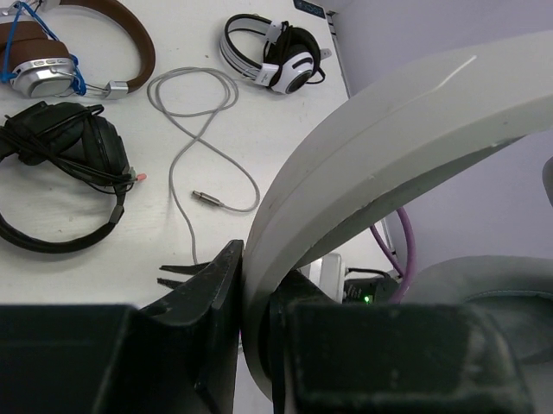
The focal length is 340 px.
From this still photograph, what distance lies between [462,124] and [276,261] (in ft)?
0.168

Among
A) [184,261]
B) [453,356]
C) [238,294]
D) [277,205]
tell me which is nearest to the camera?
[453,356]

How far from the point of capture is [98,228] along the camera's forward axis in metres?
0.421

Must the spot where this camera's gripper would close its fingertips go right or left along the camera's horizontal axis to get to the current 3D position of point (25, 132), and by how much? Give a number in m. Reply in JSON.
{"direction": "left", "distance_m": 0.258}

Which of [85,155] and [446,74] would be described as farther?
[85,155]

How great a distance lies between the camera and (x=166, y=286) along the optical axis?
0.487 metres

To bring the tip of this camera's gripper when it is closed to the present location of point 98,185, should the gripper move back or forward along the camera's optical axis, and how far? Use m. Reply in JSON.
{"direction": "forward", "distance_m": 0.285}

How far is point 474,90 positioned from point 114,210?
0.431m

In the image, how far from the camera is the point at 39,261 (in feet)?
1.329

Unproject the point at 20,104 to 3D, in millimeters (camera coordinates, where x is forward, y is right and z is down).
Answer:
(427, -318, -135)

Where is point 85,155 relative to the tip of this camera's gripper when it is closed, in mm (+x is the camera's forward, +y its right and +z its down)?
(254, -216, -82)

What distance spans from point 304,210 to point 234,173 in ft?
1.729

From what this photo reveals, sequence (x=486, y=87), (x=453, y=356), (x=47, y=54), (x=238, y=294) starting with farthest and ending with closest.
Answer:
(x=47, y=54)
(x=238, y=294)
(x=486, y=87)
(x=453, y=356)

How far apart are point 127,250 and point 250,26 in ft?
1.641

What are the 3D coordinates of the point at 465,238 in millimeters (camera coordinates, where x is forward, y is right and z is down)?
(742, 431, 62)

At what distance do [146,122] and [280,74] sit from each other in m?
0.264

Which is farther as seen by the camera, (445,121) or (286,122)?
(286,122)

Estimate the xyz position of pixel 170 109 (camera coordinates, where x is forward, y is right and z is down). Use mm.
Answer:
(553, -163, -166)

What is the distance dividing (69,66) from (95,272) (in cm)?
26.0

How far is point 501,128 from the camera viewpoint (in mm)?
63

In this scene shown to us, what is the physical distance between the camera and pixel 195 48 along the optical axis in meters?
0.607

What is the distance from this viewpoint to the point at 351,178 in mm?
74

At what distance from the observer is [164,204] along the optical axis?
1.682ft

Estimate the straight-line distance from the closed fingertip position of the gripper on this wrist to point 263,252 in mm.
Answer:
59

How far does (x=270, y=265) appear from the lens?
0.088m

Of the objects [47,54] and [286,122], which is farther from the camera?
[286,122]

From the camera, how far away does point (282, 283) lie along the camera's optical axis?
94 millimetres
